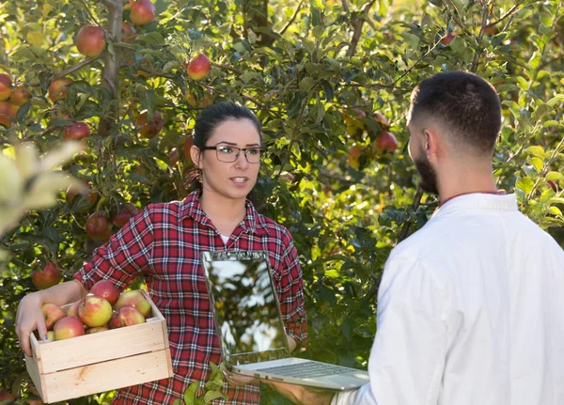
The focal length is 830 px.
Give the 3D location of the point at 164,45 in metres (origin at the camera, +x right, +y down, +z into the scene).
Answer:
(-0.40, -0.54, 2.85)

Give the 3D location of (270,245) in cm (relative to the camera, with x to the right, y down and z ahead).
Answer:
(-3, 12, 227)

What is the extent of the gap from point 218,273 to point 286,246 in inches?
15.4

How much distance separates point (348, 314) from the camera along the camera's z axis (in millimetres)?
2668

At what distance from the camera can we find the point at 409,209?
2.67 metres

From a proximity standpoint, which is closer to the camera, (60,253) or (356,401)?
(356,401)

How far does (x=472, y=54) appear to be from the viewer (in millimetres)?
2619

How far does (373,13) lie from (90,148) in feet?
7.10

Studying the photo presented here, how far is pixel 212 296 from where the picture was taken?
1894mm

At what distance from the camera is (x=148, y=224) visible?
218 centimetres

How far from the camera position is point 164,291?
2.18 meters

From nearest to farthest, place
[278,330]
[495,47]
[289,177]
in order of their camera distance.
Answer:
1. [278,330]
2. [495,47]
3. [289,177]

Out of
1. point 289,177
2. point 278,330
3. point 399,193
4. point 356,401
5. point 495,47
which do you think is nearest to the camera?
point 356,401

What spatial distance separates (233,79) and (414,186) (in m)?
1.68

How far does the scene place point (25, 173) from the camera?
0.53 metres

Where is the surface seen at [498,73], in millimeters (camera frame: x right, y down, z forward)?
(727, -432, 2771)

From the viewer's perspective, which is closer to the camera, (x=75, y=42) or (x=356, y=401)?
(x=356, y=401)

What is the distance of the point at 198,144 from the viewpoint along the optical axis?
2.29 metres

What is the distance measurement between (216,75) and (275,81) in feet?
0.67

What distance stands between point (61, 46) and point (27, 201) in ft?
11.2

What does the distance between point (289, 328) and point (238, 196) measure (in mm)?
412

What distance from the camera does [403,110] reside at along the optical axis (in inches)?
145

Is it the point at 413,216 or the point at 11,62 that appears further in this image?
the point at 11,62
